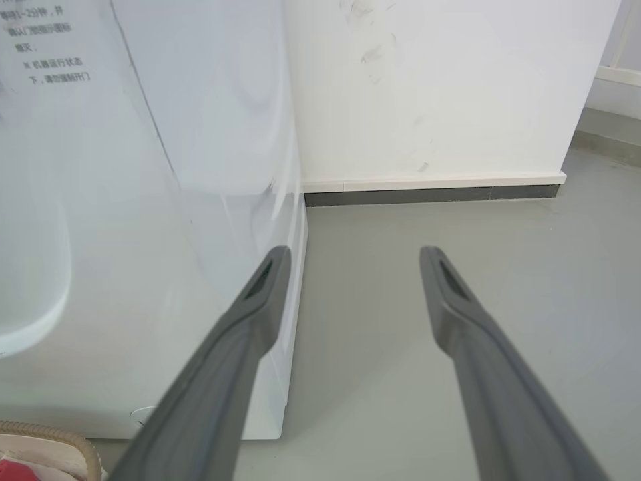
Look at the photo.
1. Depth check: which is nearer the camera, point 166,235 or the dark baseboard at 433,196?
point 166,235
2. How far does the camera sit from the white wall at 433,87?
~0.721 m
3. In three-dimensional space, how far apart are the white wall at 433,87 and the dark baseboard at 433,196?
~0.284 m
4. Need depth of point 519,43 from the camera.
~0.651 m
